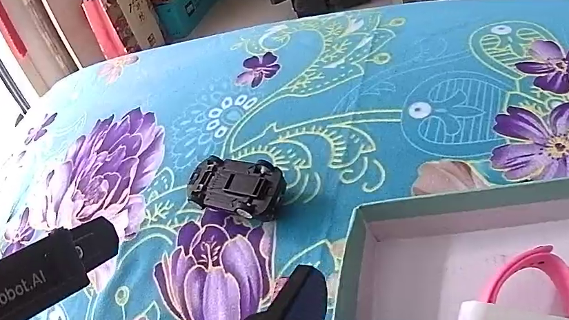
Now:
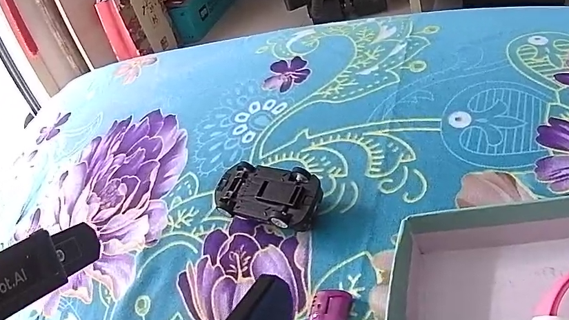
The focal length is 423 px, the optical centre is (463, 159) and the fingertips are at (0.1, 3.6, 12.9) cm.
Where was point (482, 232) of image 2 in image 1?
[434, 220]
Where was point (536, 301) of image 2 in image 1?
[483, 287]
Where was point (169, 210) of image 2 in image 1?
[146, 204]
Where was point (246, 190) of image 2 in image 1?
[215, 182]
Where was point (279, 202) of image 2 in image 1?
[244, 194]
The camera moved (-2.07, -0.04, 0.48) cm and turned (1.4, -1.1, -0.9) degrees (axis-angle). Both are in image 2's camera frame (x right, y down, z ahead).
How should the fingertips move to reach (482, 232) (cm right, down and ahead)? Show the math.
In image 1: (434, 220)
Lens distortion: small
Corrected for the turn = (434, 220) rotated by (-1.4, 1.1, 0.9) degrees = (441, 230)
Parallax in x = 441 - 482 = -41 px
Pixels from centre = 441 - 463 = -22 px
Depth = (focal length × move right - pixels from centre × move ahead) / parallax = (423 × (-2.07) - (-22) × 0.48) / (-41) = (-875.61 - (-10.56)) / (-41) = -865.05 / (-41) = 21.1 cm
Right of the camera = (x - centre x) × depth / focal length = (482 - 463) × 21.1 / 423 = 0.9 cm
Down from the camera = (y - centre y) × depth / focal length = (232 - 159) × 21.1 / 423 = 3.6 cm
From the fingertips = (right, down, depth) - fingertips = (0.9, 3.6, 21.1) - (0.1, 3.6, 12.9) = (0.8, 0.0, 8.2) cm
Between the fingers? no
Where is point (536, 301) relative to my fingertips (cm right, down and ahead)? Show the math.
In image 1: (483, 287)
Lens distortion: small
Corrected for the turn = (483, 287) rotated by (-1.4, 1.1, 0.9) degrees = (489, 299)
Parallax in x = 489 - 536 = -47 px
Pixels from centre = 489 - 463 = 26 px
Depth = (focal length × move right - pixels from centre × move ahead) / parallax = (423 × (-2.07) - 26 × 0.48) / (-47) = (-875.61 - 12.48) / (-47) = -888.09 / (-47) = 18.9 cm
Right of the camera ≈ 3.4 cm
Down from the camera ≈ 6.7 cm
From the fingertips = (right, down, depth) - fingertips = (3.4, 6.7, 18.9) - (0.1, 3.6, 12.9) = (3.3, 3.1, 6.0) cm
Between the fingers? no
